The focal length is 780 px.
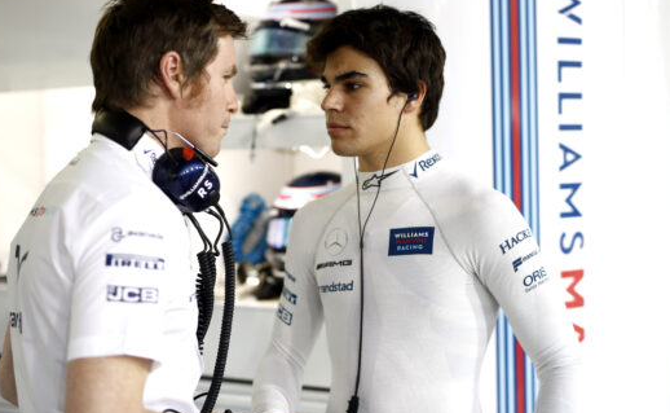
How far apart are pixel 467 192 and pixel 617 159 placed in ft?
2.28

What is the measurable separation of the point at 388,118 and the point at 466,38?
454 millimetres

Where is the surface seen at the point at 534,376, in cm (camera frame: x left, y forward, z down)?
(-53, 206, 45)

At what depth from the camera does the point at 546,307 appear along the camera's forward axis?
152 centimetres

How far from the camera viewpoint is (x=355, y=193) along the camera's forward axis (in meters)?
1.83

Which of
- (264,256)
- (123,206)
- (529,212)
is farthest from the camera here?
(264,256)

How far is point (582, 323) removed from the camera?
210 centimetres

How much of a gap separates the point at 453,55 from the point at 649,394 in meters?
1.27

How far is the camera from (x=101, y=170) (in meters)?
1.11

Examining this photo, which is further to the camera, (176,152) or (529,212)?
(529,212)

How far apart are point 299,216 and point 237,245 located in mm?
1143

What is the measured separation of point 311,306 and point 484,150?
631 mm

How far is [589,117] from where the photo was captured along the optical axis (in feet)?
6.79

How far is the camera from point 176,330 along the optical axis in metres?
1.08

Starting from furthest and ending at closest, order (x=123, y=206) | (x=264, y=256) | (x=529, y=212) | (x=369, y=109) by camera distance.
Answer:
(x=264, y=256), (x=529, y=212), (x=369, y=109), (x=123, y=206)

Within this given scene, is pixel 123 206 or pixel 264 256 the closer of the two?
pixel 123 206

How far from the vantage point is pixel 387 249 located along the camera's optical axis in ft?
5.53

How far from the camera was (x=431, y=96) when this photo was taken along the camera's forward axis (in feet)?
5.92

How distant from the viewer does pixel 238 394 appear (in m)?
2.58

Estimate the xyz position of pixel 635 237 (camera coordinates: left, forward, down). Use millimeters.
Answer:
(-890, 2294, 92)

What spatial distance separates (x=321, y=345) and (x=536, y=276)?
1.04 m

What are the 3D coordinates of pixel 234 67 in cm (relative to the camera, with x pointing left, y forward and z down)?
(17, 131, -23)

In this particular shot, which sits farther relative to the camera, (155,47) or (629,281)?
(629,281)
